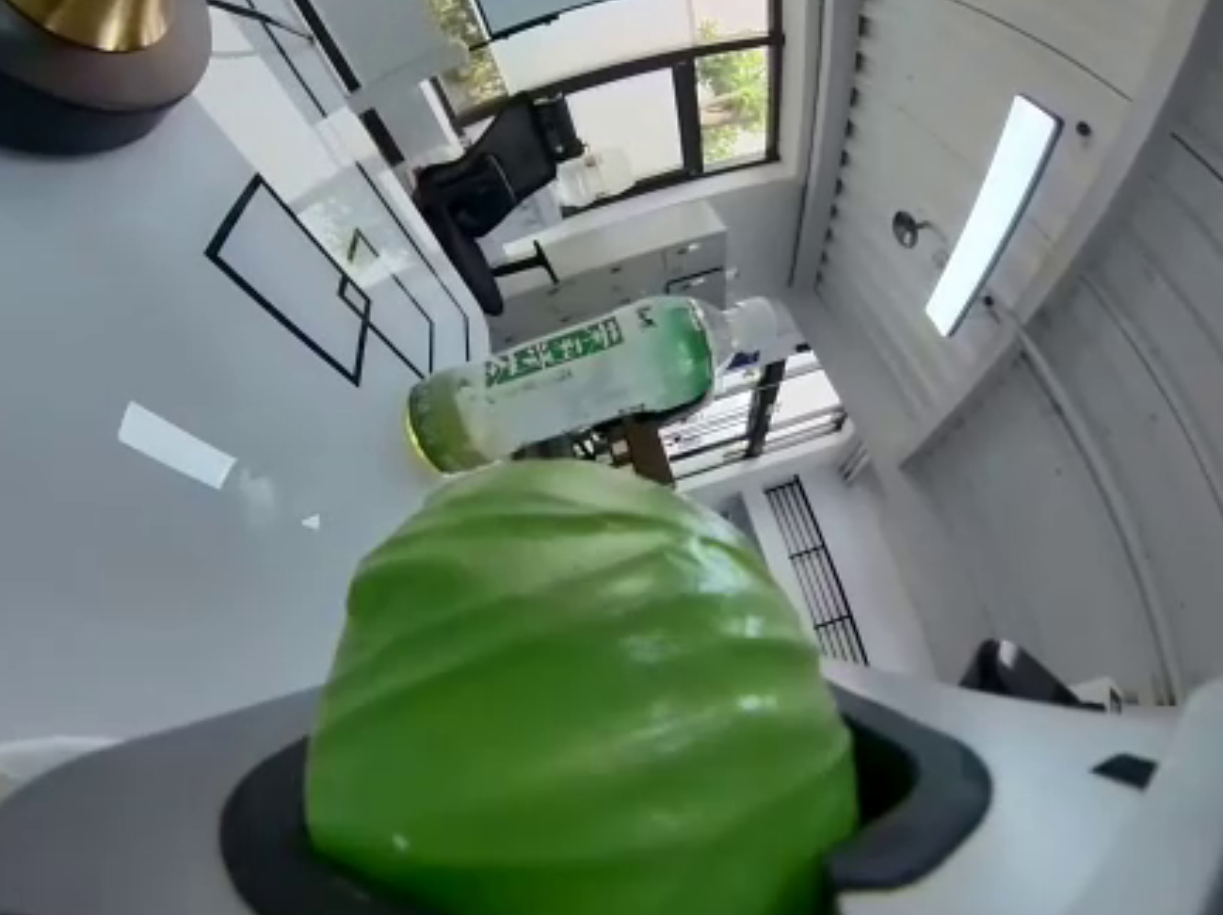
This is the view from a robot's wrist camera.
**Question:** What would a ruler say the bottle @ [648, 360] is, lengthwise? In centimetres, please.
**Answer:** 22.2

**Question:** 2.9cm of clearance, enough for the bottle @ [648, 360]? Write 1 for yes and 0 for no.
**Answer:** 0

